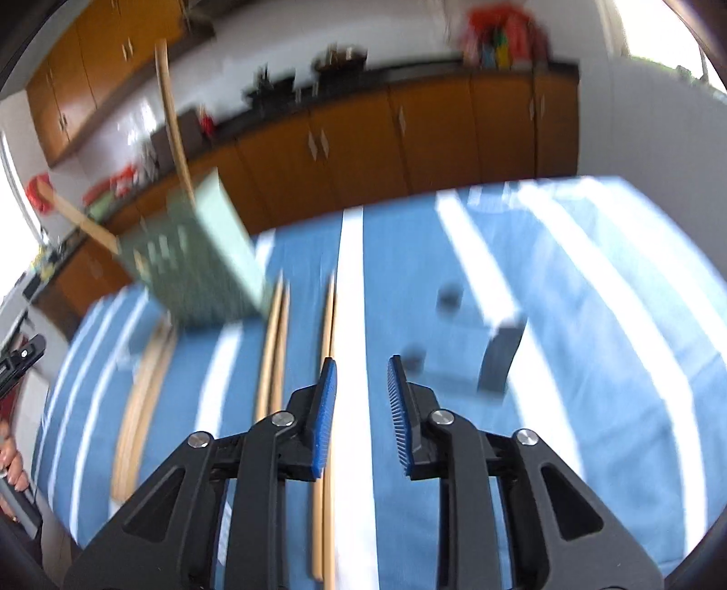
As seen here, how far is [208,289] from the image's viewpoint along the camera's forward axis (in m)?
0.24

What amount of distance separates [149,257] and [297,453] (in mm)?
241

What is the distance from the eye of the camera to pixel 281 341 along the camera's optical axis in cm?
25.0

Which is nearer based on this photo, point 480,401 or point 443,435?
point 443,435

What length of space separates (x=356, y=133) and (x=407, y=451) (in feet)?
4.45

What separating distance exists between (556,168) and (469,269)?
166.4 centimetres

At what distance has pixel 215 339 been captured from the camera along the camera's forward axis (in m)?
0.28

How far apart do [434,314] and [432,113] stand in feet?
4.15

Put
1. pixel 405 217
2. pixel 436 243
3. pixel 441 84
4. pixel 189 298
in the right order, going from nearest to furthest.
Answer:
pixel 189 298, pixel 436 243, pixel 405 217, pixel 441 84

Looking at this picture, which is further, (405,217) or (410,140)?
(410,140)

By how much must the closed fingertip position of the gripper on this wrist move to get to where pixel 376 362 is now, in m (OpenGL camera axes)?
(0.010, -0.017, -0.088)

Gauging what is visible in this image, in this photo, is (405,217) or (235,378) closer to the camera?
(235,378)

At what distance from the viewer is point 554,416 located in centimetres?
14.5

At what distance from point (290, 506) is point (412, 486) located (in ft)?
0.28

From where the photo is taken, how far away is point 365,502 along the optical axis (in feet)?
0.46

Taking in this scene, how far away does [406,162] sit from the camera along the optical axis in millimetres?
1284

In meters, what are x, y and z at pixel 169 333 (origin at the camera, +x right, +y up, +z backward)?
(-0.260, -0.052, -0.310)

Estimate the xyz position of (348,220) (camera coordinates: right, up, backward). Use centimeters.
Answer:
(-2.0, 10.5, -38.6)

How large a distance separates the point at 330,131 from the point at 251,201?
0.55 meters

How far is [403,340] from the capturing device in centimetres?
22.6

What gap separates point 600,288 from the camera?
0.20 metres

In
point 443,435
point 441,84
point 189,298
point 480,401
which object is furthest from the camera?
point 441,84

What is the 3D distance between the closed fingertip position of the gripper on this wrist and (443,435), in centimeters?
6.2

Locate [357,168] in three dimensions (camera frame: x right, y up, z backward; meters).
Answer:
(-0.027, 0.626, -1.287)

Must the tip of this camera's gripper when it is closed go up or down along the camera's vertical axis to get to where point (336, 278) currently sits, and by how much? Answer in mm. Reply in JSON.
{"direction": "up", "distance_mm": 54}

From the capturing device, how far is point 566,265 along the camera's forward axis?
0.771 ft

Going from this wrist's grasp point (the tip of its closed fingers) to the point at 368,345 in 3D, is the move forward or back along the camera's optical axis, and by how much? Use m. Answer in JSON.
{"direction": "forward", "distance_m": 0.102}
